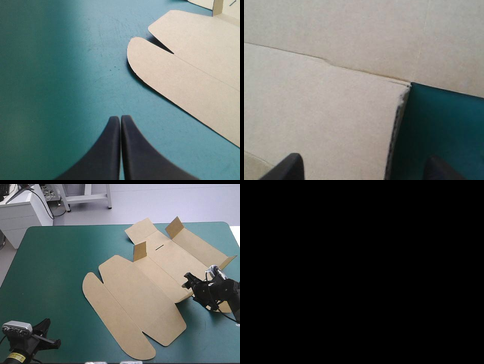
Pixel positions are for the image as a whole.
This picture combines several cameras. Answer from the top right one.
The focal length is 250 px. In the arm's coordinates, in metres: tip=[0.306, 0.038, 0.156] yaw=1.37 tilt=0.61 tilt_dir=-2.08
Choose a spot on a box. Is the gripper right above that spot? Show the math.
Box: at (299, 92)
Going straight down, the gripper lands at: (420, 134)
Error right in the picture ≈ -0.120 m
Error up in the picture ≈ 0.021 m
Picture right, in the arm's axes = (cos(yaw), sin(yaw)) = (cos(1.37), sin(1.37)) = (0.199, 0.980)
Picture up, in the arm's axes = (-sin(yaw), cos(yaw)) = (-0.980, 0.199)
Move = error right × picture right + error up × picture up = -0.120 × (0.199, 0.980) + 0.021 × (-0.980, 0.199) = (-0.044, -0.113) m
New position = tip + move = (0.306, 0.038) + (-0.044, -0.113) = (0.262, -0.075) m
Length of the move = √((-0.044)² + (-0.113)²) = 0.121 m
Lined up (within 0.02 m)? 0.121 ≥ 0.02, so no
